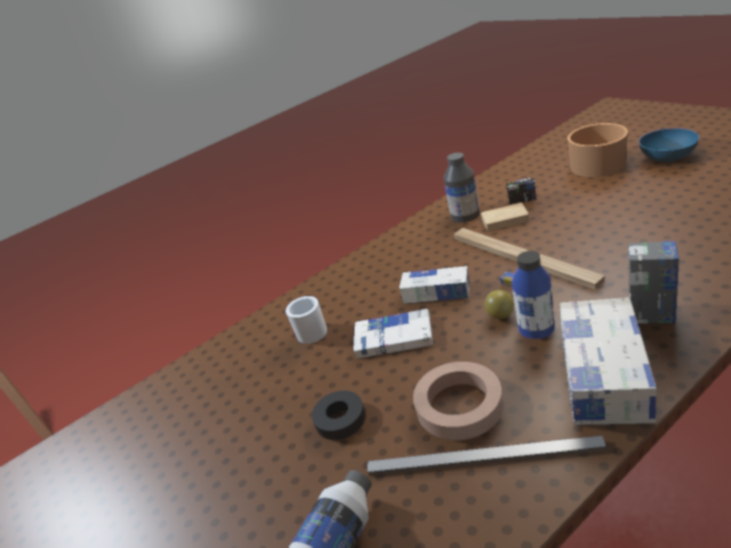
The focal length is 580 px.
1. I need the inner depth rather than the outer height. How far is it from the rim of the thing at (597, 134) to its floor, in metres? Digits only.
0.061
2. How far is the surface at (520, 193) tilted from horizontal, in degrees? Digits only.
90
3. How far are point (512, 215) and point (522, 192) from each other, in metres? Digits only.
0.078
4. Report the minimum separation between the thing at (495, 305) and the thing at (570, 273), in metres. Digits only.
0.104
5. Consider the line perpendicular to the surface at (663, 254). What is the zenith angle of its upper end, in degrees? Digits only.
2
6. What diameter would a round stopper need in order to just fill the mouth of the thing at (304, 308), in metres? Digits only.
0.044
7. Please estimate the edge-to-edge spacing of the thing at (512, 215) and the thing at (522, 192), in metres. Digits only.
0.031
